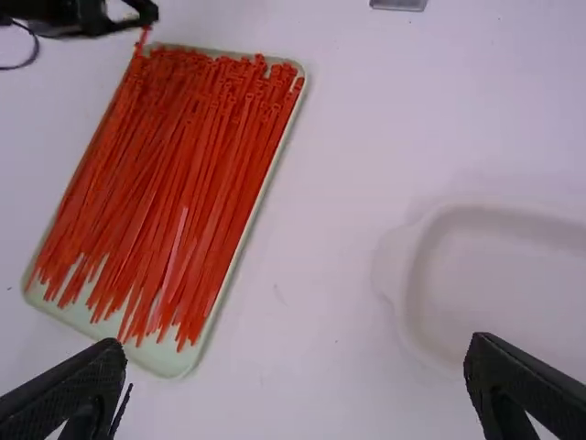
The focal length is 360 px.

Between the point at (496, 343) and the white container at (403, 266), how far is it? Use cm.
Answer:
21.3 centimeters
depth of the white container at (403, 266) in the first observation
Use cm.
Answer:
29.1 centimeters
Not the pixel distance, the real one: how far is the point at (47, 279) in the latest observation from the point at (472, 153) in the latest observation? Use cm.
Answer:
50.3 centimeters
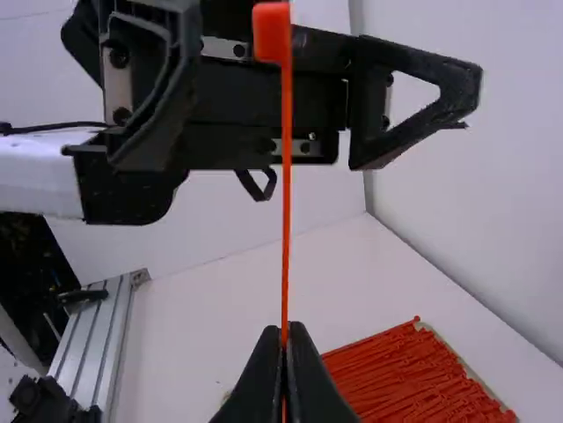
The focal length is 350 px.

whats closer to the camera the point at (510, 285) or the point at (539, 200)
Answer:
the point at (539, 200)
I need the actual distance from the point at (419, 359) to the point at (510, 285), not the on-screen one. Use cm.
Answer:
20.8 centimeters
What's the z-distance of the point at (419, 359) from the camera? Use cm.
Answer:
54.0 centimeters
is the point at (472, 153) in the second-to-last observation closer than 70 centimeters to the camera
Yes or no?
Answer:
yes
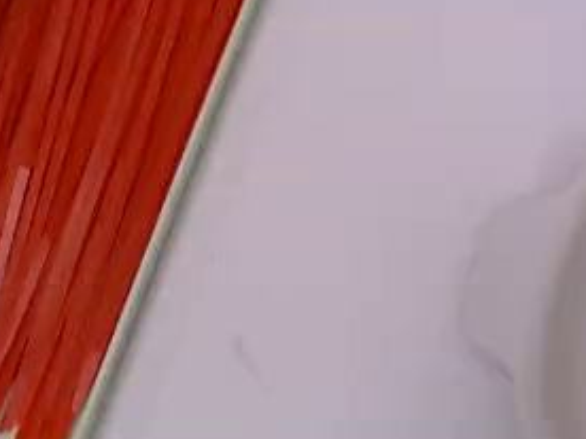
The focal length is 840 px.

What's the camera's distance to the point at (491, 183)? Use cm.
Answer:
34.6 centimeters
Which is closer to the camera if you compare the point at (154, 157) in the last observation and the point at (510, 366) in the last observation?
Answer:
the point at (510, 366) in the last observation
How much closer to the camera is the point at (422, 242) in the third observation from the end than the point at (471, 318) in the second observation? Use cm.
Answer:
30.7 centimeters
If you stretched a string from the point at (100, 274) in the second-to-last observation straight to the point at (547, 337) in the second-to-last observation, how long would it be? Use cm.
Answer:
91.6 centimeters
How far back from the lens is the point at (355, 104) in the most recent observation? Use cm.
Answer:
37.0 centimeters
